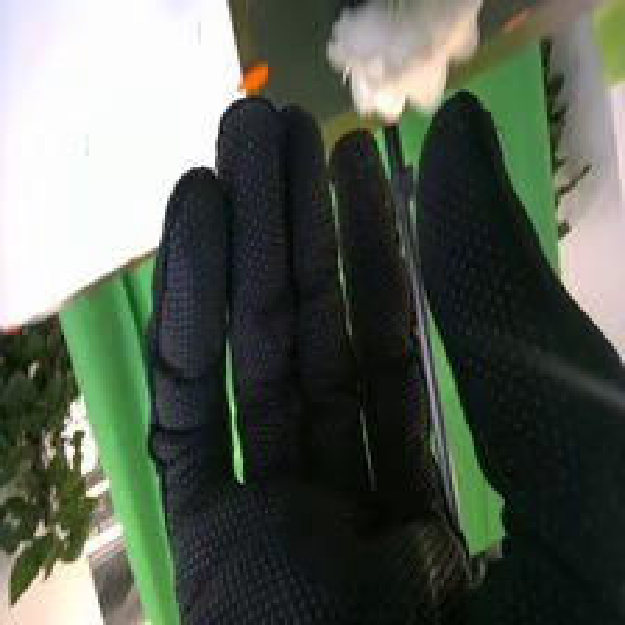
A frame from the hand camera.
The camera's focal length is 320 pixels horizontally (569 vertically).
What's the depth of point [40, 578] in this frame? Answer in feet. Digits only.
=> 8.0
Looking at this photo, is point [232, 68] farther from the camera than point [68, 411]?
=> No.
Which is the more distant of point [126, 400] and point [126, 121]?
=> point [126, 400]
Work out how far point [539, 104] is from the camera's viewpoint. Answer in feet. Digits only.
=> 4.1
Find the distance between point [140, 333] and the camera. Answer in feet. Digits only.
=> 4.1
